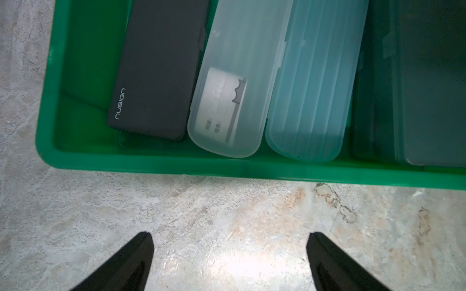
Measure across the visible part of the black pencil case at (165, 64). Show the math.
Real size: about 7.1 cm
Edges: (121, 56), (198, 71)
Size in pixels = sqrt((198 - 121)^2 + (71 - 56)^2) = 78 px
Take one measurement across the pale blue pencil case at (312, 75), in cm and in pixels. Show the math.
Real size: about 7.7 cm
Edges: (279, 69), (353, 83)
Size in pixels = sqrt((353 - 279)^2 + (83 - 69)^2) = 75 px
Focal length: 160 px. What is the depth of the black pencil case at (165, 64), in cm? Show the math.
Distance from the camera = focal length * real size / size in pixels = 160 * 7.1 / 78 = 14.6 cm
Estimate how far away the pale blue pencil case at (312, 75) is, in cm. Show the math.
Distance from the camera = focal length * real size / size in pixels = 160 * 7.7 / 75 = 16.4 cm
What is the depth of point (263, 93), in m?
0.162
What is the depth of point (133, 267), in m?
0.077
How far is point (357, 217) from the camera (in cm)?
17.9
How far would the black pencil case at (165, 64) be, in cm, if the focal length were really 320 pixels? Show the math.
Distance from the camera = focal length * real size / size in pixels = 320 * 7.1 / 78 = 29.1 cm
